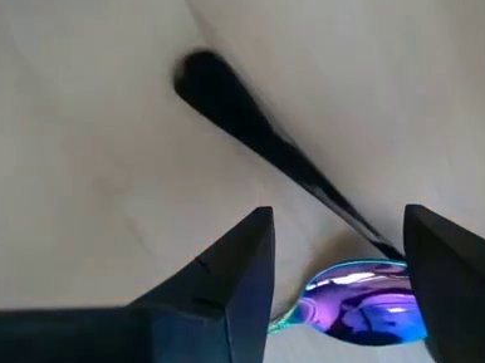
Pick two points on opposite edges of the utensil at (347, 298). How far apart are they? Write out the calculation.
Physical size ~ 3.0 cm
Endpoints: (347, 261), (347, 341)
Size in the image = 341 - 261 = 80 px
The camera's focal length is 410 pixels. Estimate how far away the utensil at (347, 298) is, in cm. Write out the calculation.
Distance from the camera = focal length * physical size / size in the image = 410 * 3.0 / 80 = 15.4 cm
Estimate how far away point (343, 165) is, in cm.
14.0
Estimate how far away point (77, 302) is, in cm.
13.5
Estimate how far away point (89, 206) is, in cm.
12.8
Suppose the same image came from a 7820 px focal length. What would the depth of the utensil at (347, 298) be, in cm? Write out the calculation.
Distance from the camera = focal length * physical size / size in the image = 7820 * 3.0 / 80 = 293.2 cm
